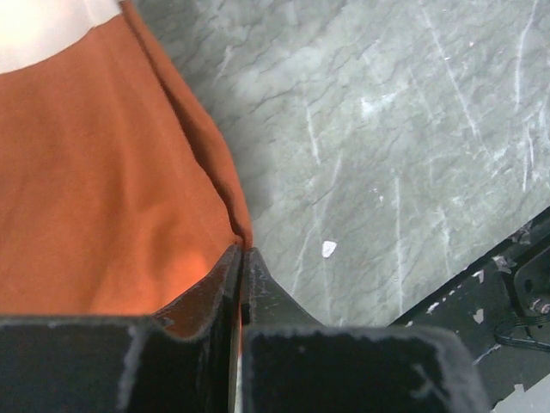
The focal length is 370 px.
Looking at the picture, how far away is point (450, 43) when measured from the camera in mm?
215

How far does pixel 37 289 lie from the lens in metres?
0.168

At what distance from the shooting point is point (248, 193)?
0.647 feet

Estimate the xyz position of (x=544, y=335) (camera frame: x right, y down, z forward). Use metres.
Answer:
(0.201, 0.097, 0.282)

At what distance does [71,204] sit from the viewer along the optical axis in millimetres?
166

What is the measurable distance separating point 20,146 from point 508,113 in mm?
273

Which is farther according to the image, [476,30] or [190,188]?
[476,30]

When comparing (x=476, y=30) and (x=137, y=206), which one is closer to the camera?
(x=137, y=206)

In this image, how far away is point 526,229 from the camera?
26.5 centimetres

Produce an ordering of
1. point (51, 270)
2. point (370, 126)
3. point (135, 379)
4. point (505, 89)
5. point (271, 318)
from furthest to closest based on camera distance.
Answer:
point (505, 89) → point (370, 126) → point (51, 270) → point (271, 318) → point (135, 379)

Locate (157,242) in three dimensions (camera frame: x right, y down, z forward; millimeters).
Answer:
(-58, 17, 179)

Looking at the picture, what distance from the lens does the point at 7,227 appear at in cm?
16.0

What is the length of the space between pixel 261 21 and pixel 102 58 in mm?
77

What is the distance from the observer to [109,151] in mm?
166

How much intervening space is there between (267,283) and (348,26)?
15.3cm

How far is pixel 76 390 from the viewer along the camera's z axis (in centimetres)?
3.0

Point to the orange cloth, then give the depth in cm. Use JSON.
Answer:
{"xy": [51, 181], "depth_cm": 16.1}

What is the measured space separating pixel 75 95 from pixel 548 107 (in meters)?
0.281
